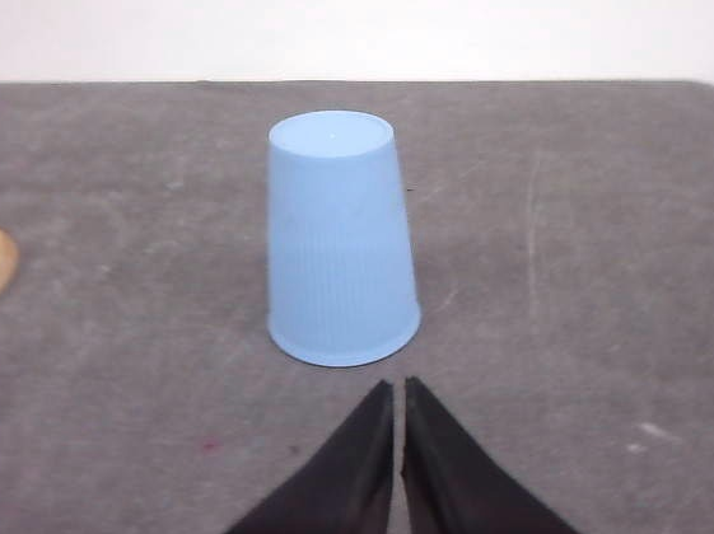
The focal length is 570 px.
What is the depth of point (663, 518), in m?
0.220
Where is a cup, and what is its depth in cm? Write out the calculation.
Location: (343, 301)
Opposite edges: (344, 111), (344, 365)
Apparent size = 365 - 111 = 254 px
Actual size ≈ 12.4 cm
Depth = focal length * actual size / apparent size = 570 * 12.4 / 254 = 27.8 cm
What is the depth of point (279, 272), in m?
0.276
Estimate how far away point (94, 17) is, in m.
0.642
